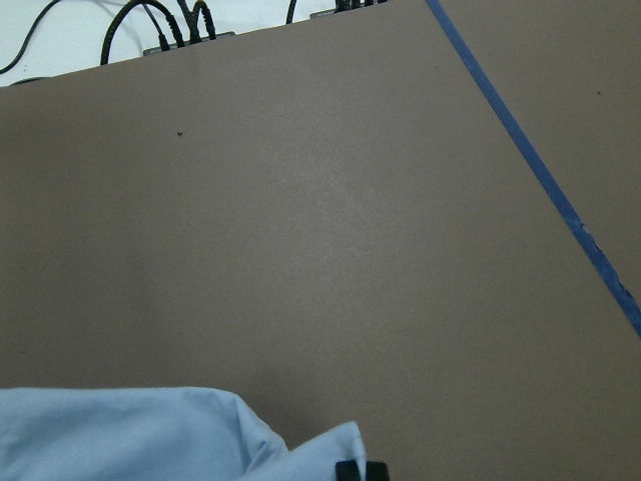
dist the point at (624,233) to the point at (466,373)? Measure in cm. Roughly is fine.
About 14 centimeters
what is distance of the point at (624,233) to the camera
Measure in cm. Roughly is fine.
About 28 centimeters
closer to camera: the point at (432,90) or the point at (466,373)?
The point at (466,373)
Which is the far one, the point at (375,377) or the point at (217,110)?
The point at (217,110)
is the point at (220,121) further away than 42 centimeters from cam
Yes or no?
No
depth from camera for the point at (524,124)
Measure in cm. Roughly is fine.
About 32 centimeters
